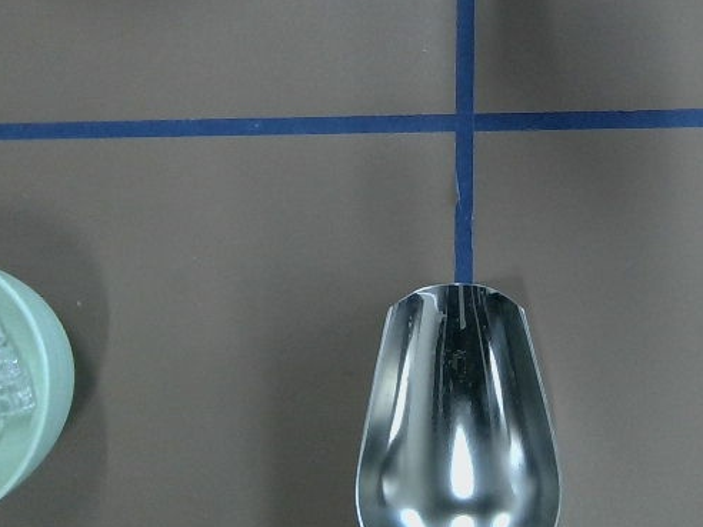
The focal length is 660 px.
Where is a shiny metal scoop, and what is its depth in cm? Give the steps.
Position in the image: (457, 470)
Edge pixels: (365, 430), (552, 430)
Span in pixels = 552 − 365 = 187 px
Actual span ≈ 9.5 cm
Distance = focal length × actual span ÷ span in pixels = 660 × 9.5 ÷ 187 = 33.5 cm
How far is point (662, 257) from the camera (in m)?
0.355
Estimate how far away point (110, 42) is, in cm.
38.9
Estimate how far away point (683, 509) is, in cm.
34.5
